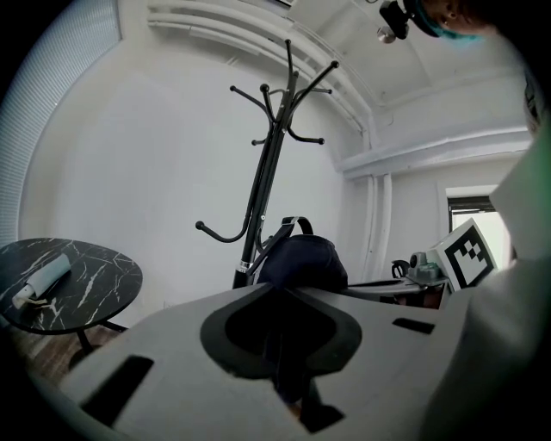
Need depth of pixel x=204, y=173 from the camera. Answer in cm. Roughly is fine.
81 cm.
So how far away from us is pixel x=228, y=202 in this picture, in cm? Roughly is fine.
89 cm.
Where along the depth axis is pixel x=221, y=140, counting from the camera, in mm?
855 mm.
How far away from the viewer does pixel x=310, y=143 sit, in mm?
1275 mm.
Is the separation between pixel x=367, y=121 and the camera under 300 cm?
Yes.
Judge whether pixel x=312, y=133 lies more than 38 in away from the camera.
Yes.
